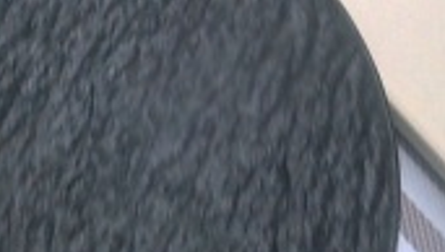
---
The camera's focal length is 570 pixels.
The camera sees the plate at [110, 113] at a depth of 0.171 metres.
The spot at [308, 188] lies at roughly 0.164 metres from the camera.
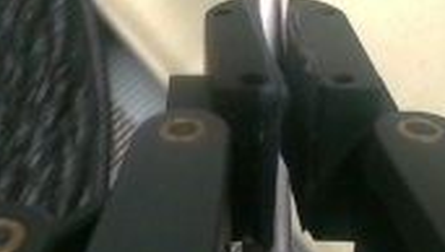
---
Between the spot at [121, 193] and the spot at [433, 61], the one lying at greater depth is the spot at [433, 61].
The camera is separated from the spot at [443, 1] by 0.163 metres.
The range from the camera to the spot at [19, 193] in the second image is 0.120 metres.
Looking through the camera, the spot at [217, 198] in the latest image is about 0.068 metres away.
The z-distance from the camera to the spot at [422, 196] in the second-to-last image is 0.189 metres.
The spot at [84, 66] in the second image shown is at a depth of 0.123 metres.
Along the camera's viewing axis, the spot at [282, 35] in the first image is 0.185 metres out.
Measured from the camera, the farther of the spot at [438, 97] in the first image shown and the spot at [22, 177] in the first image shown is the spot at [438, 97] in the first image shown.
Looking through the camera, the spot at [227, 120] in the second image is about 0.088 metres away.
